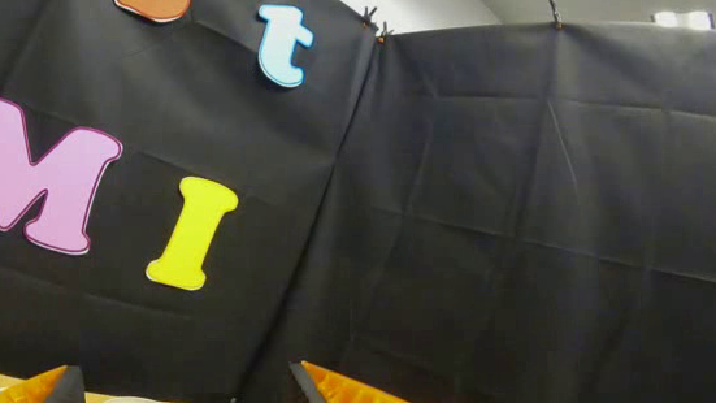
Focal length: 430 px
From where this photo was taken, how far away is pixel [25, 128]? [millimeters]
643
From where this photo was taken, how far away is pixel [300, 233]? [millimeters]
1188
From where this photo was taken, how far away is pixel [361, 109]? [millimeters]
1335
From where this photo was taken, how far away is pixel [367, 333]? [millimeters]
1002
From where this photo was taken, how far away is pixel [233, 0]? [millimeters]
998
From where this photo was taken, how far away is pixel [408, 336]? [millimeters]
949
